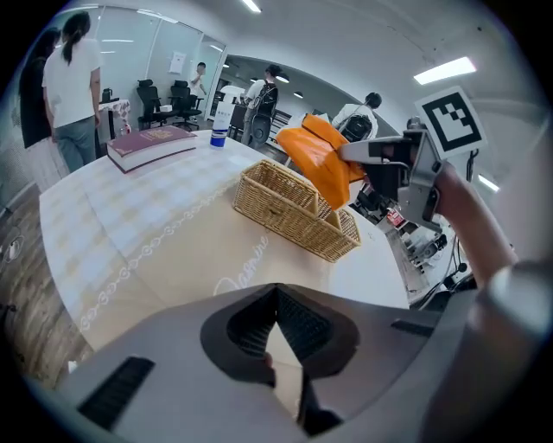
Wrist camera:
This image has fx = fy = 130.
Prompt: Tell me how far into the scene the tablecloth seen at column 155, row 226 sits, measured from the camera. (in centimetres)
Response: 18.5 cm

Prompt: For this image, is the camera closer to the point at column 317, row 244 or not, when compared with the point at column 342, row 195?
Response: No

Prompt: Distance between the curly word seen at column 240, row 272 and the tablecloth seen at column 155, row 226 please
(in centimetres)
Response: 17.5 cm

